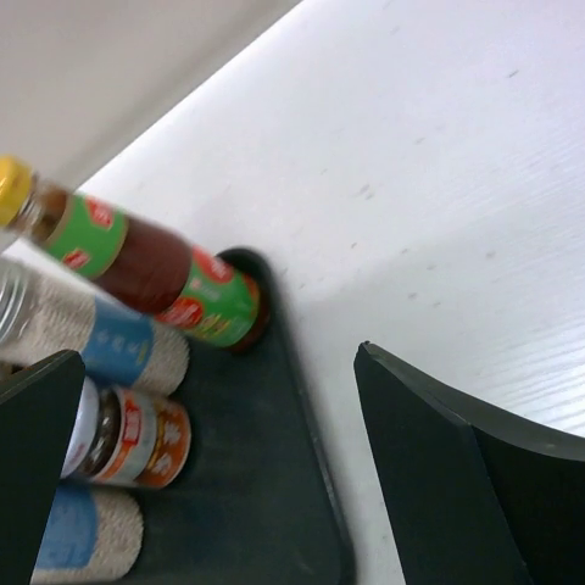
1. How far is the tray at <249, 517> from where the picture was taken, in millimetres? Use a full sentence.
Relative to the camera, the tray at <249, 517> sits at a depth of 286 mm.
2. How far in front of the end effector tip, along its axis, is the sauce bottle at <160, 274>, in millimetres? Use a full sentence.
Only counting the approach direction, the sauce bottle at <160, 274> is forward of the fingertip plane by 96 mm.
3. Is the sauce bottle at <160, 274> on the left or right of the gripper as seen in the photo? Use a full sentence.
To grasp the sauce bottle at <160, 274>, the jaws have to slide left.
